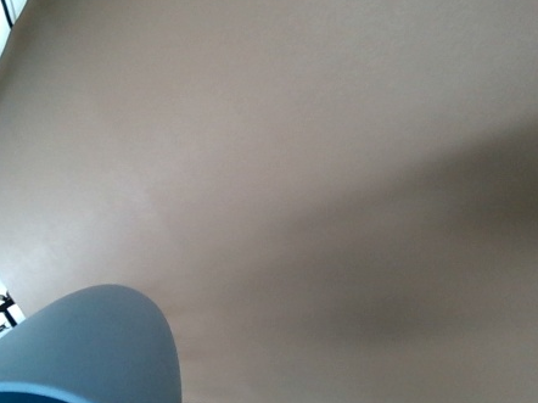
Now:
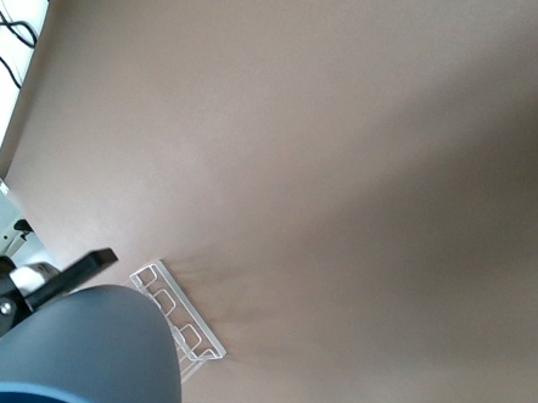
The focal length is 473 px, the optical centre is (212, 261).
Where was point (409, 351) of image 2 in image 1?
[337, 401]
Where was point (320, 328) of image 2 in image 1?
[255, 371]
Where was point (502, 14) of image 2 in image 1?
[424, 104]
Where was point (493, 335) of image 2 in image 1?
[412, 393]
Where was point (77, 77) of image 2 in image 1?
[34, 104]
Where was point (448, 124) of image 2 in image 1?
[377, 195]
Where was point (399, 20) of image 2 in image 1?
[337, 96]
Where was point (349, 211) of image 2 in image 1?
[286, 264]
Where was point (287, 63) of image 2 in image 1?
[235, 120]
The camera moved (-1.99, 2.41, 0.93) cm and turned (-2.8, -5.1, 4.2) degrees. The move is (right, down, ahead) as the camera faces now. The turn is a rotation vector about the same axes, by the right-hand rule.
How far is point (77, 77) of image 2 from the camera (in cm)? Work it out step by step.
Same point in image 1: (34, 104)
Lens distortion: small
With the camera's turn undone = (34, 104) rotated by (2.8, 5.1, -4.2) degrees = (67, 95)
Shift in y = 95 - 77 = 18 px
Pixels from centre = 95 - 261 = -166 px
Depth = (focal length * move down - pixels from centre * move ahead) / shift = (473 * 2.41 - (-166) * 0.93) / 18 = (1139.93 - (-154.38)) / 18 = 1294.31 / 18 = 71.9 cm
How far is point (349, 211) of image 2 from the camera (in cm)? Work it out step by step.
Same point in image 1: (286, 264)
Lens distortion: small
With the camera's turn undone = (286, 264) rotated by (2.8, 5.1, -4.2) degrees = (329, 234)
Shift in y = 234 - 211 = 23 px
Pixels from centre = 234 - 261 = -27 px
Depth = (focal length * move down - pixels from centre * move ahead) / shift = (473 * 2.41 - (-27) * 0.93) / 23 = (1139.93 - (-25.11)) / 23 = 1165.04 / 23 = 50.7 cm
